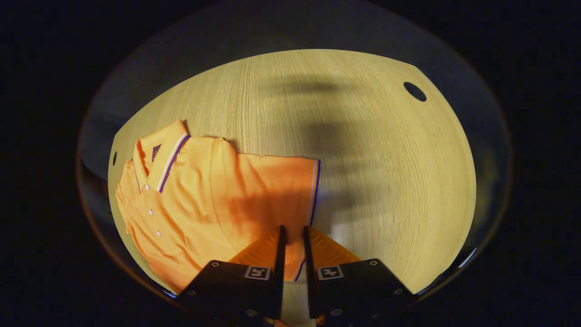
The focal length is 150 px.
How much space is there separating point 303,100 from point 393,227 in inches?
8.18

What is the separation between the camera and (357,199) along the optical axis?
0.450ft

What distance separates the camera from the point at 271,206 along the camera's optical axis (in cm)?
14.2

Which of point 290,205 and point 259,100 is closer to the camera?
point 290,205

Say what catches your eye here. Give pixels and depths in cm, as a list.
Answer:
- orange polo shirt [204, 204]: 14.0 cm

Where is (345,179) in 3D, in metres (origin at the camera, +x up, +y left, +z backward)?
(-0.014, -0.056, -0.143)

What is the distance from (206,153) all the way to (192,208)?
0.078 meters

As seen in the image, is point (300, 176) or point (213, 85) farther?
point (213, 85)

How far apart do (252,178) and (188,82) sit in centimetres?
29.0

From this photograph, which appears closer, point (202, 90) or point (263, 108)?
point (263, 108)

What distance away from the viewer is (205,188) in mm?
144

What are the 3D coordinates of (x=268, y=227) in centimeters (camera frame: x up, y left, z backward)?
(-7.0, 2.3, -13.5)

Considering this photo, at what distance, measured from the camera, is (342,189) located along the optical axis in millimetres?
141

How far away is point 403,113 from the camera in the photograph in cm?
15.4

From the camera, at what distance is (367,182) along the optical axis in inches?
5.49

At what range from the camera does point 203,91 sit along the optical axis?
0.188 metres

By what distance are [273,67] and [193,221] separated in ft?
0.914

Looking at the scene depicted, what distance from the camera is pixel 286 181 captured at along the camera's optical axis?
14.8 cm
